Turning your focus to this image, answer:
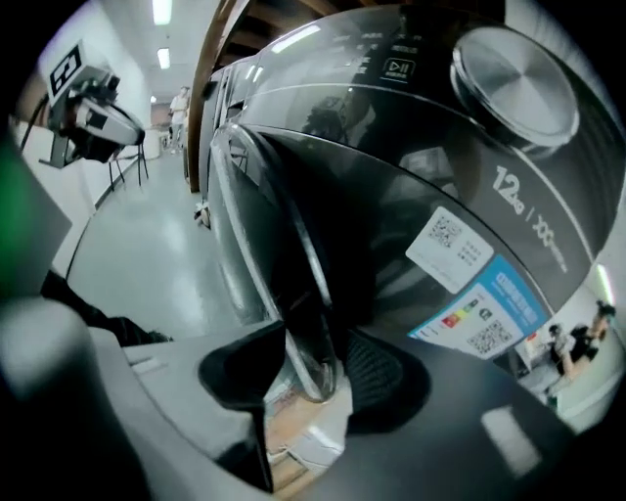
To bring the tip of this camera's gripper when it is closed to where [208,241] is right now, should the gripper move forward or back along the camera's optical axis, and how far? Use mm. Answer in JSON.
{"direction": "forward", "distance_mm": 819}

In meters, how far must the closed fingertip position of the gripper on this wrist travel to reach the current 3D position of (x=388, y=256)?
0.078

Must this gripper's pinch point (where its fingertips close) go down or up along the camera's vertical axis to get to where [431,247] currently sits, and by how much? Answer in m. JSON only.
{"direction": "up", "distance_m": 0.055}

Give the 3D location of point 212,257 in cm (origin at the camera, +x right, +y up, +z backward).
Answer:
(-66.2, -4.3, -84.8)

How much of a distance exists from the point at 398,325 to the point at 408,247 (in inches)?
2.80

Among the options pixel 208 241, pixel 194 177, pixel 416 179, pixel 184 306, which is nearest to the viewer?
pixel 416 179

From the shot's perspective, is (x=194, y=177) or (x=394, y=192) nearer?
(x=394, y=192)

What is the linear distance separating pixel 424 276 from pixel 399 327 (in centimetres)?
5.9

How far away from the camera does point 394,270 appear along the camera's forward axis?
0.094 meters

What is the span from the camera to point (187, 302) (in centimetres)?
62.1

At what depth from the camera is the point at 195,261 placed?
0.792 meters

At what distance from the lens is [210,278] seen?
75.5cm

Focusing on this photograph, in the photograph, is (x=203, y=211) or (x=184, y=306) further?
(x=203, y=211)

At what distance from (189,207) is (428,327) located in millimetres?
1698

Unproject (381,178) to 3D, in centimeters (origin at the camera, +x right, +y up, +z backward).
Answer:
(3.7, 4.0, -7.2)

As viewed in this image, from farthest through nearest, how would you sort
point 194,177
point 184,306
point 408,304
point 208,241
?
point 194,177 → point 208,241 → point 184,306 → point 408,304

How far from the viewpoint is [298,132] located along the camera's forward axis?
103 millimetres

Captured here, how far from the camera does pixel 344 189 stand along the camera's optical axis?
9.0 centimetres

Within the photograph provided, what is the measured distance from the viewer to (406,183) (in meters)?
0.065

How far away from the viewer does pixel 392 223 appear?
0.248ft

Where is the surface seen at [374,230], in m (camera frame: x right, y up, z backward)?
(0.038, 0.013, -0.091)

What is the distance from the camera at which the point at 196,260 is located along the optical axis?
0.799 metres

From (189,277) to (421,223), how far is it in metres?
1.044

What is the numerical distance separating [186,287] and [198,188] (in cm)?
119.9

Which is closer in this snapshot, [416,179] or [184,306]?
[416,179]

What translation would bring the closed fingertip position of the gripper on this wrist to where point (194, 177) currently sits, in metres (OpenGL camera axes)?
(-1.243, 0.818, -1.079)

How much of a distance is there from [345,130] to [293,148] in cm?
4.9
